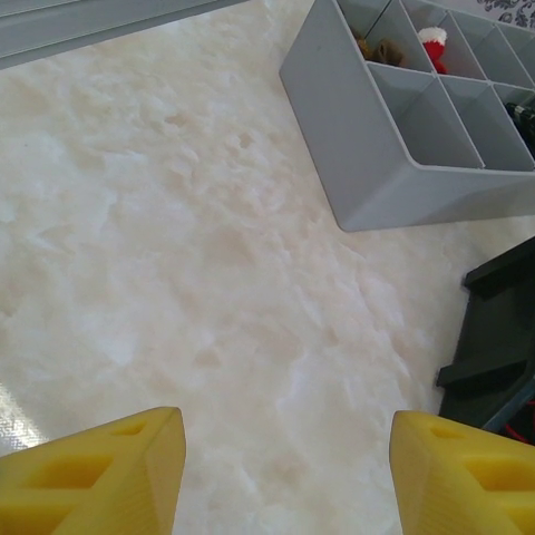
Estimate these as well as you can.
[request] can u tell if the grey tray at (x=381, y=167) is left or right of gripper
A: left
B: right
[reply] B: right
[request] How far must the end effector move forward until its tips are level with the grey tray?
A: 40.7 cm
B: 19.4 cm
C: 28.1 cm
D: 58.8 cm
[reply] B: 19.4 cm
